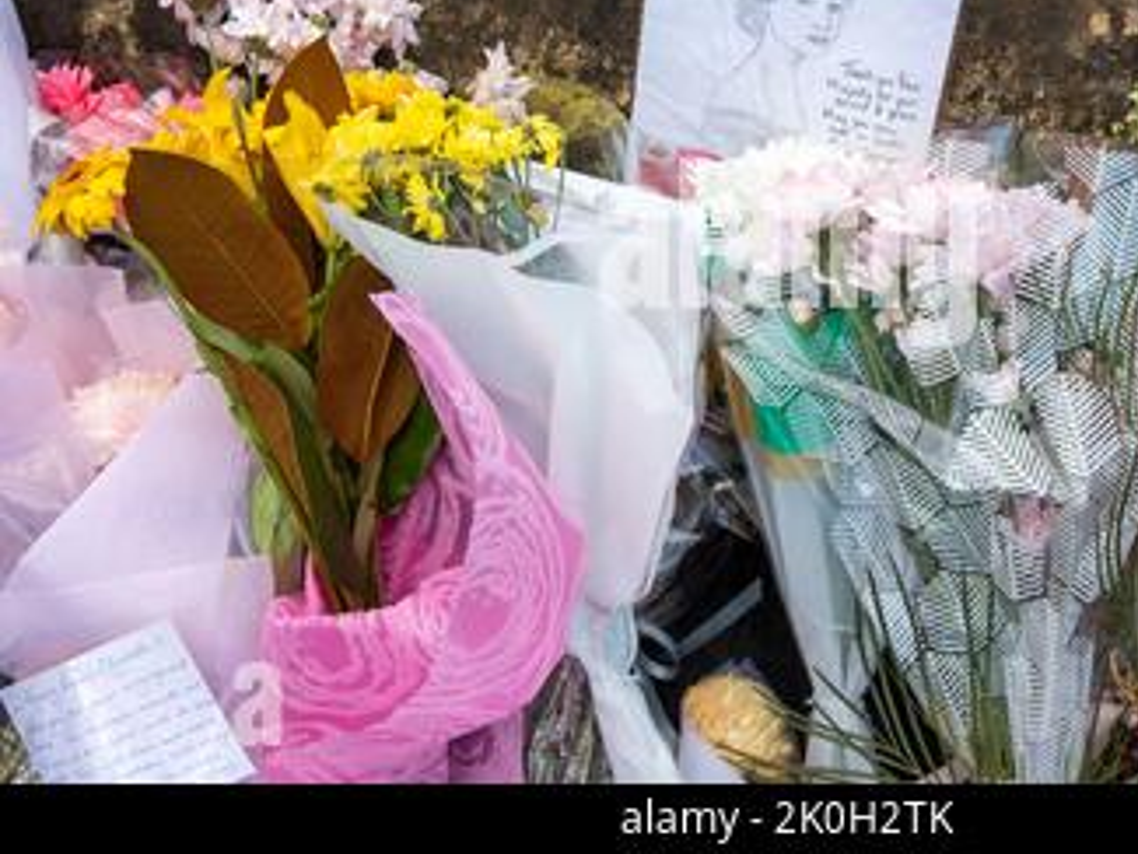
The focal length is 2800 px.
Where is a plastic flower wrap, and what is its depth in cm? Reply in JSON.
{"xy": [943, 432], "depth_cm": 156.4}
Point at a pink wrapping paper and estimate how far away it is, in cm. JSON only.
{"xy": [439, 610], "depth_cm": 155.5}
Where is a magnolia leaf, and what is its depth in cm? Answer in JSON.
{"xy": [306, 481], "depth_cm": 161.2}
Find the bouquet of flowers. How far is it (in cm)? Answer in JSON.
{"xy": [351, 376], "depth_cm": 160.0}
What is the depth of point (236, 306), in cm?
159.0
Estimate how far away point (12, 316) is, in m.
1.749
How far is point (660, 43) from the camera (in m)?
1.895
